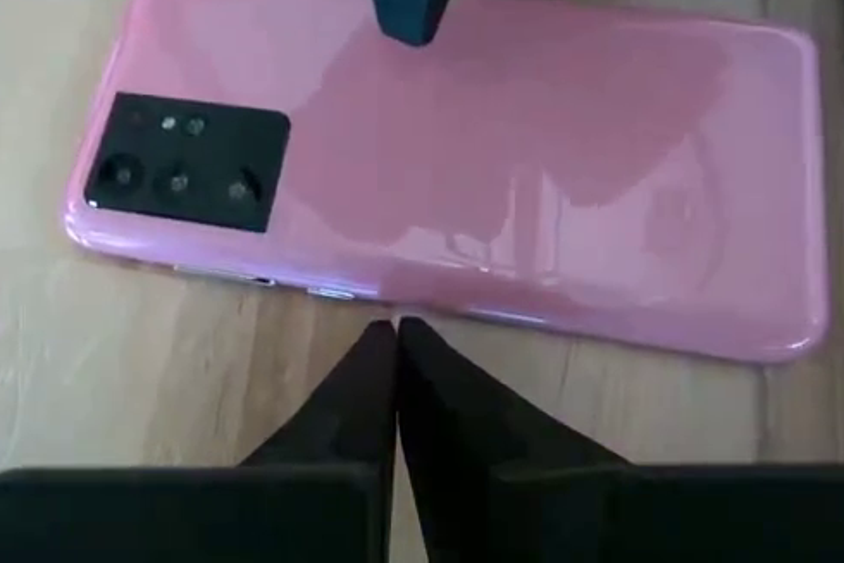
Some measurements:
> In the photo, does the pink-backed phone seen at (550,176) appear to the left of the hand? Reply YES or NO.
NO
> What is the depth gap between the gripper fingertips and the pink-backed phone, along the approach direction only? Tell me briefly.
27 mm in the pointing direction.
> Measure how far the pink-backed phone sits above or below the gripper's centerline in the wrist view. Tell me briefly.
That's 29 mm up, gripper frame.
